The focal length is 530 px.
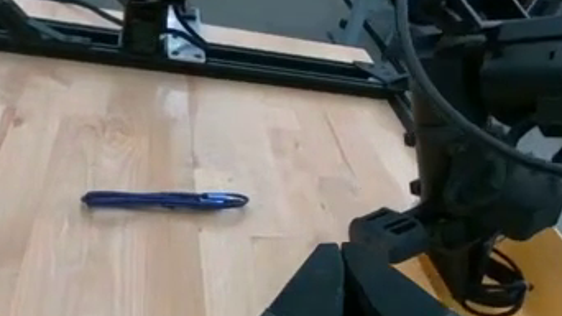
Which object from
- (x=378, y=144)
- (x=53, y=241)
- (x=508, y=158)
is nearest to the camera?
(x=508, y=158)

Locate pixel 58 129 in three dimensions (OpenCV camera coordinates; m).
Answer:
(-0.231, -0.030, 0.553)

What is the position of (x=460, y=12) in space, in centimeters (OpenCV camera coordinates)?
(11.4, -9.2, 33.8)

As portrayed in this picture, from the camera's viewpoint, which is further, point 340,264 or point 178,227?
point 178,227

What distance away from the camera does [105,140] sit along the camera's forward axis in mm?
556

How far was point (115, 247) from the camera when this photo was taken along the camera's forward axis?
1.446 feet

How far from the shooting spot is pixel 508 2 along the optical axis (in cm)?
37.2

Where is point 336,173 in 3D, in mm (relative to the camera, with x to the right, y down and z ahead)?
(63, 18, 608)

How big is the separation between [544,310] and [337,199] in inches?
8.70

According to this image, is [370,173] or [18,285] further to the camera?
[370,173]

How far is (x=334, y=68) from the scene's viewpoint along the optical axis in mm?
809

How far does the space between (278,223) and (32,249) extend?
218 mm

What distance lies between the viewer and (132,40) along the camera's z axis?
0.688m

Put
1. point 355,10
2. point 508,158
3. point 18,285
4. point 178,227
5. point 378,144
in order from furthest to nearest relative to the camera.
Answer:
1. point 355,10
2. point 378,144
3. point 178,227
4. point 18,285
5. point 508,158

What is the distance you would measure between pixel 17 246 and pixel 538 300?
447mm

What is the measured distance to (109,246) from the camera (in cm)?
44.1

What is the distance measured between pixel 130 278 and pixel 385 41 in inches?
128.82

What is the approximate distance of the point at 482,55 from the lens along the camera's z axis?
0.339 meters

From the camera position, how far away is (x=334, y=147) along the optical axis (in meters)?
0.655

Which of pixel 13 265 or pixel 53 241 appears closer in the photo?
pixel 13 265

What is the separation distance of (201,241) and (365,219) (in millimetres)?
155

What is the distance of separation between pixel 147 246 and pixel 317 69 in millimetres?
440

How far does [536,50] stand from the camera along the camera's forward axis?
0.317 metres
